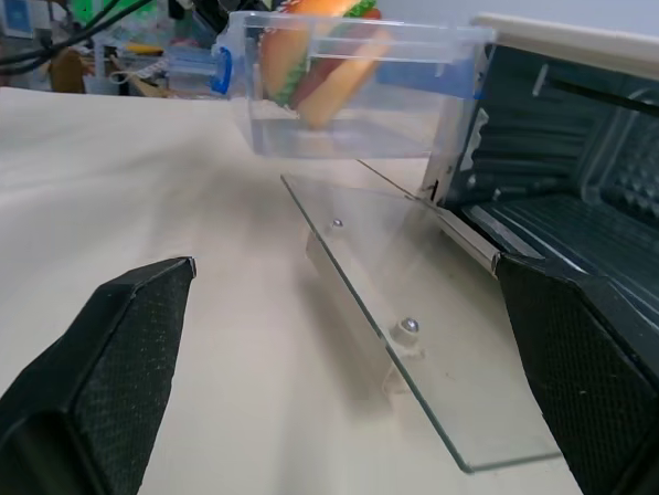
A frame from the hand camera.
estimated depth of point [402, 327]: 8.0 in
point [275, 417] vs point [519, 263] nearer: point [519, 263]
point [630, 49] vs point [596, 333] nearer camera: point [596, 333]
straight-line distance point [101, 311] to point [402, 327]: 6.0 in
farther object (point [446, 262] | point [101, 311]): point [446, 262]
